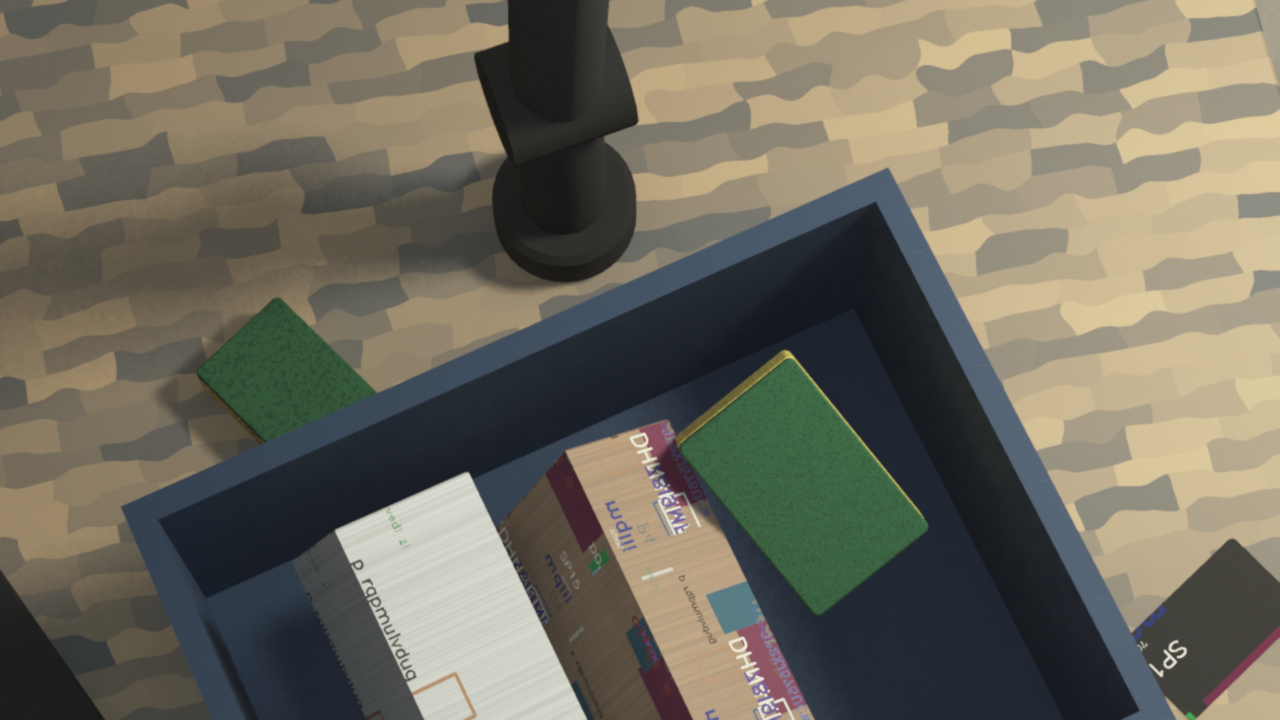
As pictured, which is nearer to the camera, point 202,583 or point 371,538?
point 371,538

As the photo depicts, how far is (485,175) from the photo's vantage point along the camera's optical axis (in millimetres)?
1680

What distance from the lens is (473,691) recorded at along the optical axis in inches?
55.54

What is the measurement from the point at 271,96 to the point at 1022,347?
0.429m

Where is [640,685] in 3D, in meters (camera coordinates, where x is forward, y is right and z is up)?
(1.454, 0.000, -0.152)

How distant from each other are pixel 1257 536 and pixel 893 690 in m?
0.209

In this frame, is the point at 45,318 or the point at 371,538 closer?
the point at 371,538

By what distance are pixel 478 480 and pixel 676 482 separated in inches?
7.15

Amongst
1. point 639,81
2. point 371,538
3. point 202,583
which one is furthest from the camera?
point 639,81

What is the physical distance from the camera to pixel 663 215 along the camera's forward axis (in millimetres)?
1673

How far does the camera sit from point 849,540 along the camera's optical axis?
147.0cm

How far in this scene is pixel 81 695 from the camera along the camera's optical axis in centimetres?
158.7

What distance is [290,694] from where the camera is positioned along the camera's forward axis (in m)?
1.594

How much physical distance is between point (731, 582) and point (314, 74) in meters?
0.414

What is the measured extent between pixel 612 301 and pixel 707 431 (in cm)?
7.9

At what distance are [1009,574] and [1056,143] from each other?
258 millimetres

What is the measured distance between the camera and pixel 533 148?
58.28 inches

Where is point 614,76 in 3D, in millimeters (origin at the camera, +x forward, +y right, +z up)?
(1472, -12, 134)

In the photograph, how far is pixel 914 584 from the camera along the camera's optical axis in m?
1.610

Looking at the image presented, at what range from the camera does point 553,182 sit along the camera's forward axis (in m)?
1.558

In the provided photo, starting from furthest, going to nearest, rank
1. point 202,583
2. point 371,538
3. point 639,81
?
point 639,81, point 202,583, point 371,538

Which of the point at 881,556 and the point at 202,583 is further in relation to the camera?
the point at 202,583

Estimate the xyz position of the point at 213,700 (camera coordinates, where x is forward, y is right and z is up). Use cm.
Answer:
(142.4, -19.6, -15.6)
